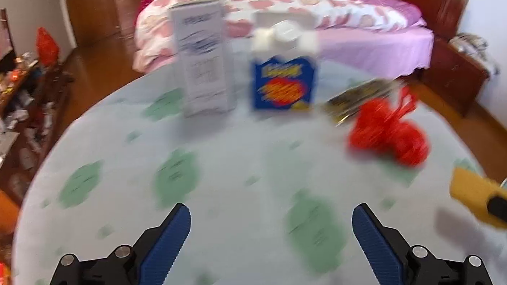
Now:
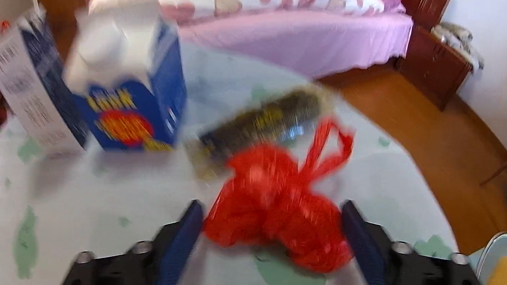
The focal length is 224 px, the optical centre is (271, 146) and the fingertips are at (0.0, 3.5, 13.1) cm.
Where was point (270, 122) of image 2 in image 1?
[369, 93]
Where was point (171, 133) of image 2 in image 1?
[311, 98]
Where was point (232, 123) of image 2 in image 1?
[348, 93]
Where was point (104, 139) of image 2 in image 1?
[258, 100]
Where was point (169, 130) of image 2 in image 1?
[310, 96]
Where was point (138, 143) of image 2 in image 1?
[290, 103]
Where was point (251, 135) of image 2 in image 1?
[361, 99]
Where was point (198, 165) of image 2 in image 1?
[335, 114]
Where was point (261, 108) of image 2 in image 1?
[360, 87]
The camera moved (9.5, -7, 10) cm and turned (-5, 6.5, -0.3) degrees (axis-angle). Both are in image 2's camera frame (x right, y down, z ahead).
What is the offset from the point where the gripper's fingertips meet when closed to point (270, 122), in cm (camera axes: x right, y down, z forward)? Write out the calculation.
Match in image 1: (369, 93)
Lens distortion: too large to triangulate
Estimated depth: about 16.6 cm
Right of the camera = (x - centre x) * depth / focal length = (270 - 271) * 16.6 / 224 = -0.1 cm
Down from the camera = (y - centre y) * depth / focal length = (122 - 146) * 16.6 / 224 = -1.8 cm
Offset = (right, down, depth) - fingertips = (-0.1, -1.8, 16.6) - (0.0, 3.5, 13.1) = (-0.1, -5.3, 3.5) cm
Between the fingers? no
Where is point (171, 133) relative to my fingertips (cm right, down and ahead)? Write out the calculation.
Match in image 1: (311, 98)
Lens distortion: too large to triangulate
Estimated depth: about 15.9 cm
Right of the camera: about -7.6 cm
Down from the camera: about -1.0 cm
Offset = (right, down, depth) - fingertips = (-7.6, -1.0, 15.9) - (0.0, 3.5, 13.1) = (-7.6, -4.5, 2.8) cm
Between the fingers? no
